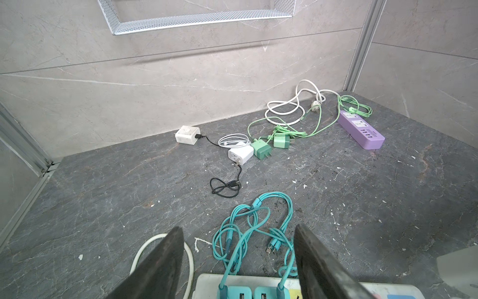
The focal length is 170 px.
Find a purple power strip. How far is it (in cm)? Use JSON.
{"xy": [366, 135], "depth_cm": 46.7}
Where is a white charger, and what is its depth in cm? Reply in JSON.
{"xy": [239, 155], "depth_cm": 43.0}
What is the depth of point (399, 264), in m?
0.266
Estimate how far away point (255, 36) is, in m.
0.548
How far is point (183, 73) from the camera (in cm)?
53.0
